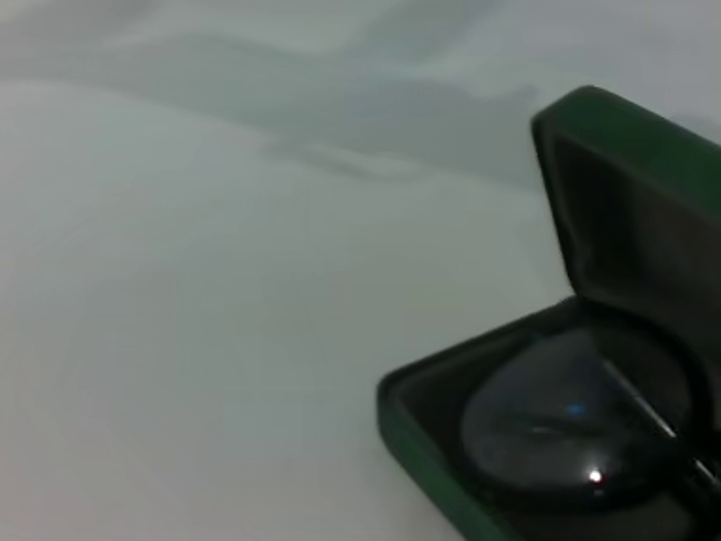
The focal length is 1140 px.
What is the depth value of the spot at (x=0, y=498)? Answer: 0.281 meters
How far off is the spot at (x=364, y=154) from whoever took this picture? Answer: 0.390 meters
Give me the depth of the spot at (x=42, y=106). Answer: 0.436 meters
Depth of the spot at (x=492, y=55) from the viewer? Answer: 0.441 meters
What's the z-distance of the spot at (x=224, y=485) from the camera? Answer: 0.281 meters
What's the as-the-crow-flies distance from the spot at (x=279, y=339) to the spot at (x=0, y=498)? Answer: 0.084 meters
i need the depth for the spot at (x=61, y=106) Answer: 0.435 meters
